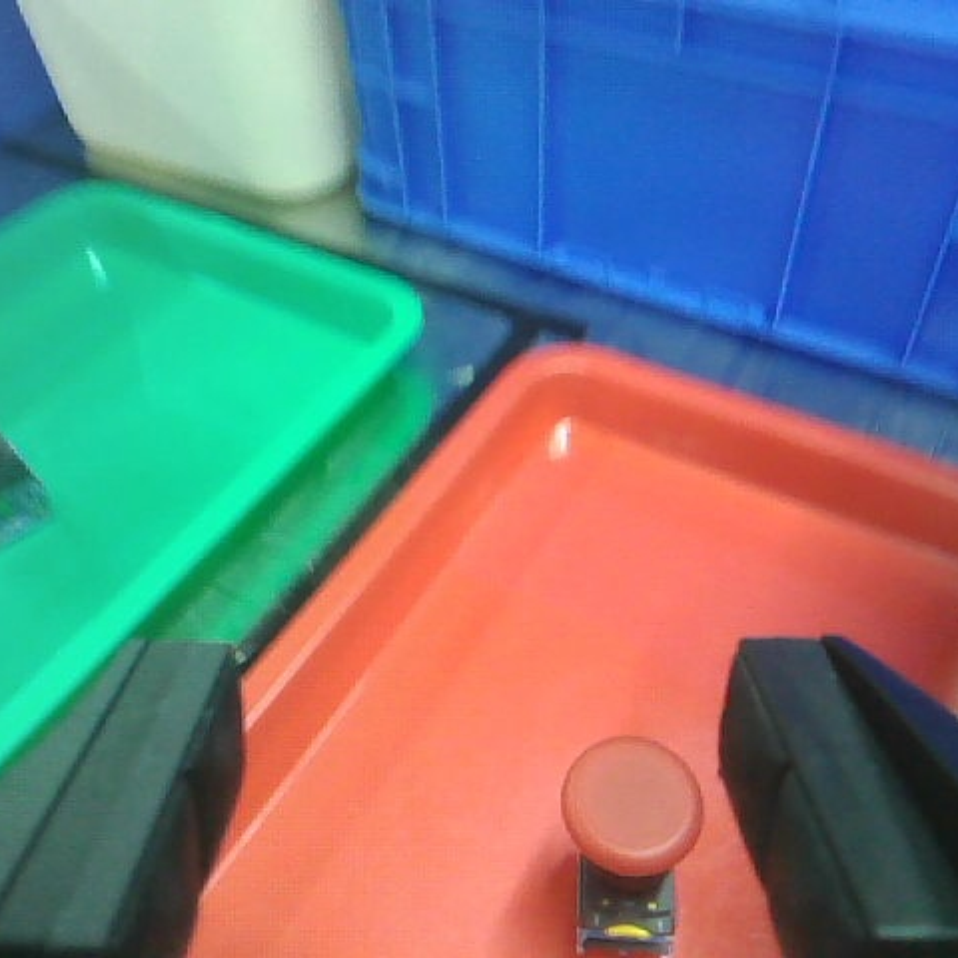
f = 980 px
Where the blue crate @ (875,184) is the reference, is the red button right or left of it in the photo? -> left
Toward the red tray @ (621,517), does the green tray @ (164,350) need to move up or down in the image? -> down
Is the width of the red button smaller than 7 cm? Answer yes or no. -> Yes.
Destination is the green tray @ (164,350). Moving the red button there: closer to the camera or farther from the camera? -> farther
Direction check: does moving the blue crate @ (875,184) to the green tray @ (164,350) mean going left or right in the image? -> left
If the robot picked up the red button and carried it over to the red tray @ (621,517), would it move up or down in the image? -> up
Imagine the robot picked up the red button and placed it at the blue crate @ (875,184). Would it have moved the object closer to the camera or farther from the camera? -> farther
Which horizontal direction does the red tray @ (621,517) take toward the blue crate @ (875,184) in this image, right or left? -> right
